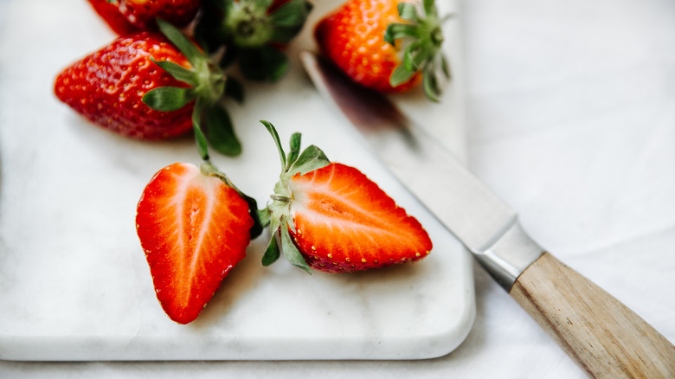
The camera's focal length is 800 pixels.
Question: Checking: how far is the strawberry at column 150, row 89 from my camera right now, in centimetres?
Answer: Looking through the camera, the strawberry at column 150, row 89 is about 23.1 centimetres away.

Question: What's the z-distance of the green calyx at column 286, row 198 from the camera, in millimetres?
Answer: The z-distance from the camera to the green calyx at column 286, row 198 is 213 millimetres.

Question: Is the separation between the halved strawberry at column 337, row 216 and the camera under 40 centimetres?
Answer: yes

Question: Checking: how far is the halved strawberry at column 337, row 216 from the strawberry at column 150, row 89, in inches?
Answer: Measured point to point, the halved strawberry at column 337, row 216 and the strawberry at column 150, row 89 are 2.7 inches apart.

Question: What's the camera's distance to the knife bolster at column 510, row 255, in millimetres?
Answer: The camera is separated from the knife bolster at column 510, row 255 by 224 millimetres.

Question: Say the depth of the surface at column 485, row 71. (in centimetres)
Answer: The z-distance from the camera to the surface at column 485, row 71 is 28.5 centimetres.

